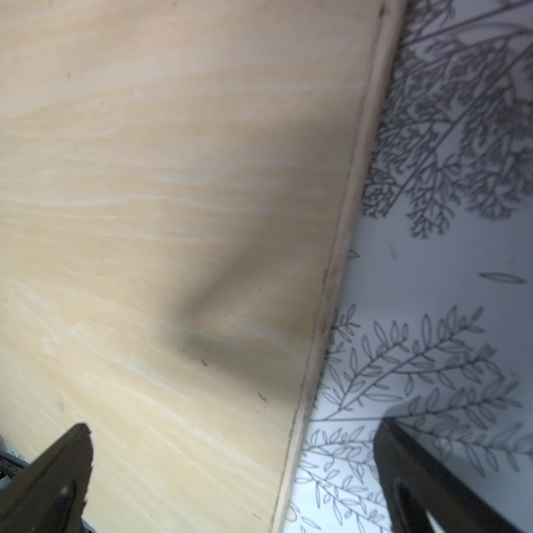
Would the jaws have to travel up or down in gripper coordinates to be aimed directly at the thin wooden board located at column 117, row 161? Up.
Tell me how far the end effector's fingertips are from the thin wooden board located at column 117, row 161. 10.4 centimetres.
